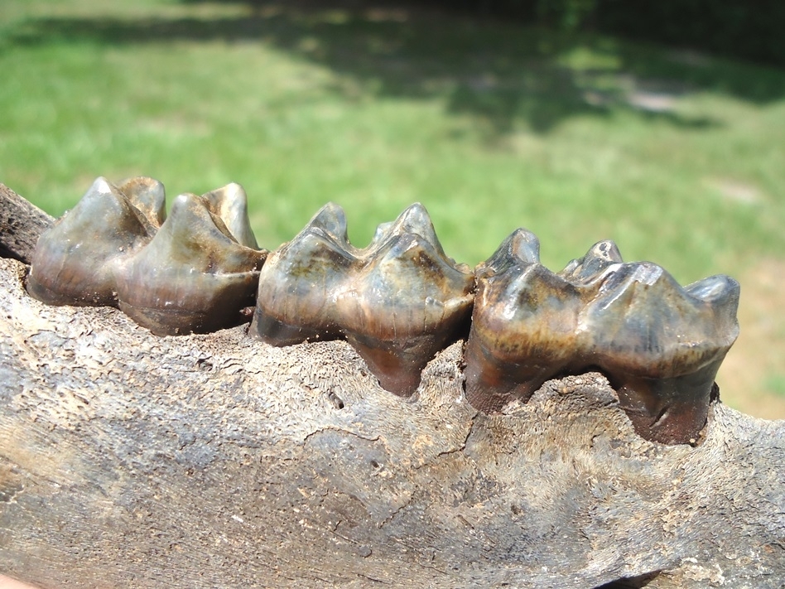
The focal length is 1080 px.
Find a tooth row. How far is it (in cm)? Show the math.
Pixel: (400, 301)
Edge pixels: (42, 237), (723, 356)
Size in the image = sqrt((723 - 42)^2 + (356 - 237)^2) = 691 px
True size ≈ 7.1 cm
Distance from the camera = focal length * true size / size in the image = 1080 * 7.1 / 691 = 11.1 cm
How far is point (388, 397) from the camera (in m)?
0.112
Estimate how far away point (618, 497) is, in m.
0.110
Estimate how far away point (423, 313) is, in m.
0.108
